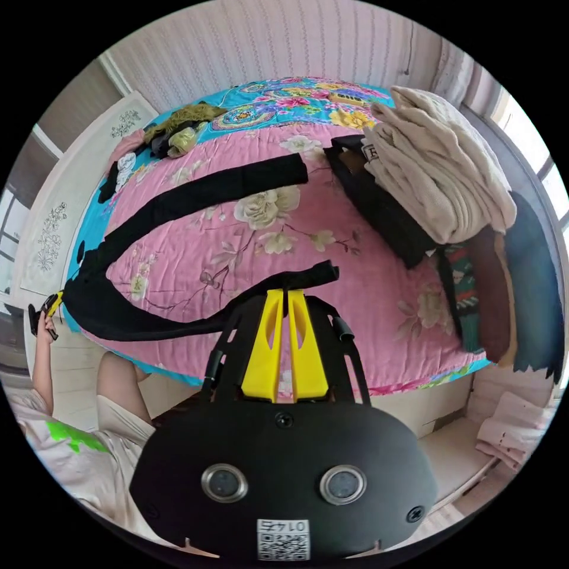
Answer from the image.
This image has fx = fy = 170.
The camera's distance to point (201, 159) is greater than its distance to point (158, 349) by 14.0 cm.
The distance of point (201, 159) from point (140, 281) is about 57.6 cm.
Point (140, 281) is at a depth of 45.4 cm.
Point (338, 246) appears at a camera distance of 40.5 cm.
